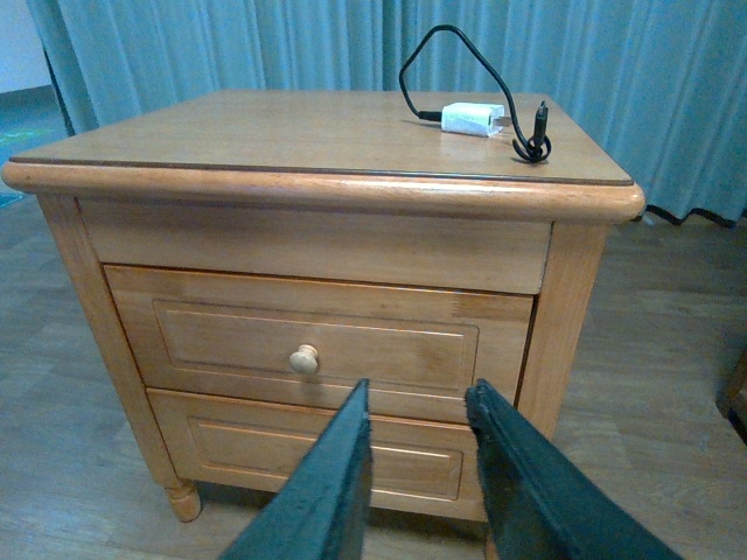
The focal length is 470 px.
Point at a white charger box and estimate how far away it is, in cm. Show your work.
Location: (473, 117)
Edges: (441, 118), (497, 121)
Apparent size = √((497 − 441)² + (121 − 118)²) = 56 px
Physical size ≈ 4.9 cm
Distance from the camera = focal length × physical size / apparent size = 470 × 4.9 / 56 = 41.1 cm
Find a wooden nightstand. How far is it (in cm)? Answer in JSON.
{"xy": [560, 303], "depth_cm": 34.9}
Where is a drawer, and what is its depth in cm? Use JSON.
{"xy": [316, 345], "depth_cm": 41.2}
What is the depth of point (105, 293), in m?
0.419
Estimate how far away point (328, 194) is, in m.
0.320
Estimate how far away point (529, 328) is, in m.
0.374
